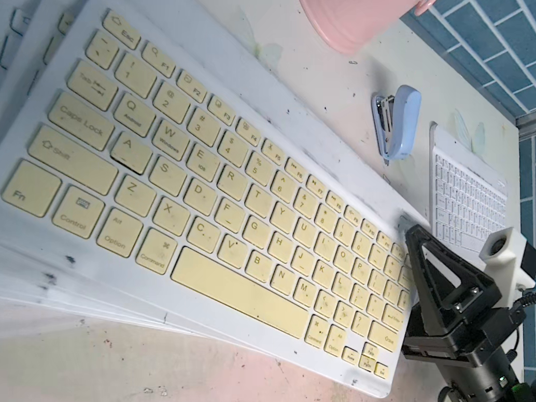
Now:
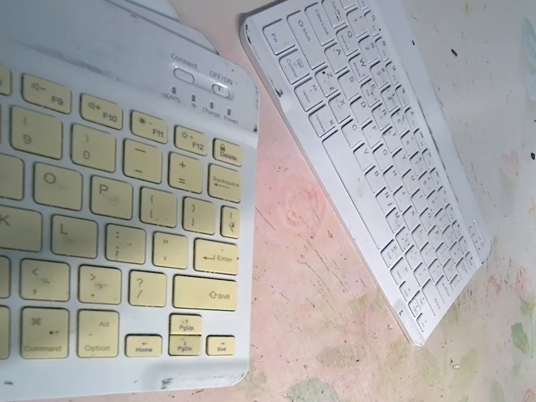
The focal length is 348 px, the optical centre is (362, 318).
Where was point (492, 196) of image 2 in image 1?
hidden
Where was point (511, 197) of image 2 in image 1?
hidden
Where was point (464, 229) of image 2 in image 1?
hidden
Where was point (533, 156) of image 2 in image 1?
hidden
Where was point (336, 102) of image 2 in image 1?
hidden
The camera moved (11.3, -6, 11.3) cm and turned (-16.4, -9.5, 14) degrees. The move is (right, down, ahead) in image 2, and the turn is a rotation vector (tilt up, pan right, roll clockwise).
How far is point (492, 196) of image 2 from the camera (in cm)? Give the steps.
Match in image 1: hidden, so can't triangulate
Depth ≈ 36.6 cm
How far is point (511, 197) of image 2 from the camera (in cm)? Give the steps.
Match in image 1: hidden, so can't triangulate
Depth ≈ 39.2 cm
